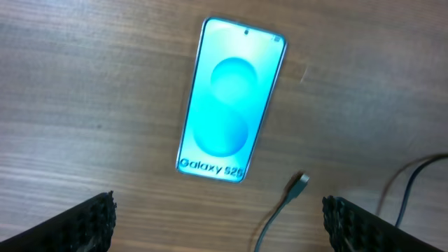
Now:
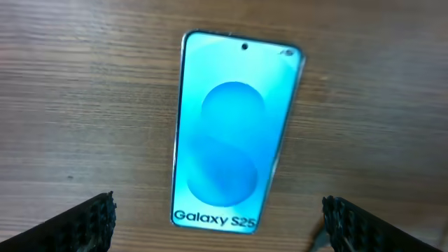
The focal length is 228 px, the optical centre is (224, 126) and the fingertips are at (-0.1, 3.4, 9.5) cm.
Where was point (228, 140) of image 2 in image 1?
[228, 103]
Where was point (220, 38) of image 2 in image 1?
[230, 24]
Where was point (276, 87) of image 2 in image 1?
[266, 65]
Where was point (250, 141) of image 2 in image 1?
[244, 104]
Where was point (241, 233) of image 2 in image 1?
[231, 181]
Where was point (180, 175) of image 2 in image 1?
[189, 127]
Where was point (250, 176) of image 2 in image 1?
[242, 134]
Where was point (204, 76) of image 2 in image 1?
[216, 51]
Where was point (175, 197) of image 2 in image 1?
[183, 146]
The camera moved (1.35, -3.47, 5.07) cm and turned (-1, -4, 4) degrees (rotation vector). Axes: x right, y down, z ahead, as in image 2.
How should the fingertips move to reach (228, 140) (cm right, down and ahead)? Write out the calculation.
In image 1: (228, 103)
Lens distortion: small
With the camera's turn undone = (228, 103) rotated by (1, 4, -4) degrees = (242, 98)
Shift in y = 98 - 140 = -42 px
Pixels from centre = 98 - 126 = -28 px
Depth = (focal length × move down - pixels from centre × move ahead) / shift = (228 × (-3.47) - (-28) × 5.07) / (-42) = (-791.16 - (-141.96)) / (-42) = -649.2 / (-42) = 15.5 cm
Right of the camera = (x - centre x) × depth / focal length = (228 - 224) × 15.5 / 228 = 0.3 cm
Down from the camera = (y - centre y) × depth / focal length = (140 - 126) × 15.5 / 228 = 1.0 cm
From the fingertips = (right, down, depth) - fingertips = (0.3, 1.0, 15.5) - (-0.1, 3.4, 9.5) = (0.4, -2.4, 6.0) cm
Between the fingers? no
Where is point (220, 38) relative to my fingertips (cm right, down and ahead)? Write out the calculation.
In image 1: (230, 24)
Lens distortion: small
With the camera's turn undone = (230, 24) rotated by (1, 4, -4) degrees = (239, 18)
Shift in y = 18 - 38 = -20 px
Pixels from centre = 18 - 126 = -108 px
Depth = (focal length × move down - pixels from centre × move ahead) / shift = (228 × (-3.47) - (-108) × 5.07) / (-20) = (-791.16 - (-547.56)) / (-20) = -243.6 / (-20) = 12.2 cm
Right of the camera = (x - centre x) × depth / focal length = (220 - 224) × 12.2 / 228 = -0.2 cm
Down from the camera = (y - centre y) × depth / focal length = (38 - 126) × 12.2 / 228 = -4.7 cm
From the fingertips = (right, down, depth) - fingertips = (-0.2, -4.7, 12.2) - (-0.1, 3.4, 9.5) = (-0.1, -8.1, 2.7) cm
Between the fingers? no
